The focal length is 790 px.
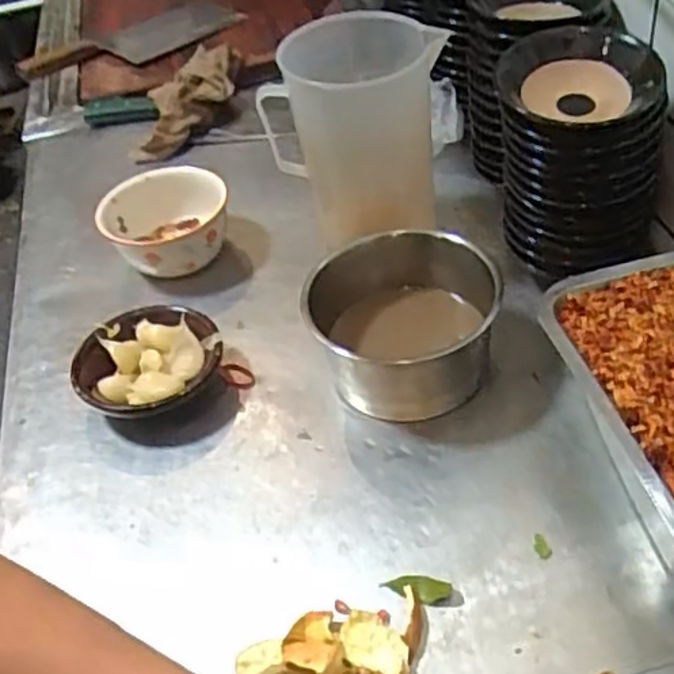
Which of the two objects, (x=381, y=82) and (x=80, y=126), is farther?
(x=80, y=126)

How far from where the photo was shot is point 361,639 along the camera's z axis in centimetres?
50.0

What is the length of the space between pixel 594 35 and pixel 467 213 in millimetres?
272

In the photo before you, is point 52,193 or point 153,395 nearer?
point 153,395

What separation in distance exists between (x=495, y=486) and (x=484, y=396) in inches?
3.43

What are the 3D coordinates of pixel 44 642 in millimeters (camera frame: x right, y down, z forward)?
(-114, 120, 324)

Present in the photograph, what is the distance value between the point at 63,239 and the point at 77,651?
2.022 ft

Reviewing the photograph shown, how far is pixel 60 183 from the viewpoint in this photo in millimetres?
940

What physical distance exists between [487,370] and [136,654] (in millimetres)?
392

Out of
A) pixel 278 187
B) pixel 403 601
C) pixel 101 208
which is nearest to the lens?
pixel 403 601

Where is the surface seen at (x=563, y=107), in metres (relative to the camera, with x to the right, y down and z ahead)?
(0.183, -0.185, 0.617)

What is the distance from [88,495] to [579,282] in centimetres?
40.6

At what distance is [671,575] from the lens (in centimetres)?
50.4

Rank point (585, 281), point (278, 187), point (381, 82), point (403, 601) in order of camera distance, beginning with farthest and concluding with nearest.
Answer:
point (278, 187)
point (381, 82)
point (585, 281)
point (403, 601)

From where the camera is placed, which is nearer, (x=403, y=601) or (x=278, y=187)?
(x=403, y=601)

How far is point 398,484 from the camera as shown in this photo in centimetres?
58.9

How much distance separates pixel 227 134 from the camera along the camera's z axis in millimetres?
960

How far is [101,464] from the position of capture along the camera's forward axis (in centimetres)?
63.9

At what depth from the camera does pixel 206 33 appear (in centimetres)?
112.4

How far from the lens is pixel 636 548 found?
0.523 meters

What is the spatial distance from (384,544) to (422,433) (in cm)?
10.4

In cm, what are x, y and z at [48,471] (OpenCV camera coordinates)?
(-22.4, 10.5, 64.1)

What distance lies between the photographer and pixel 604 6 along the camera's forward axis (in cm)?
66.9
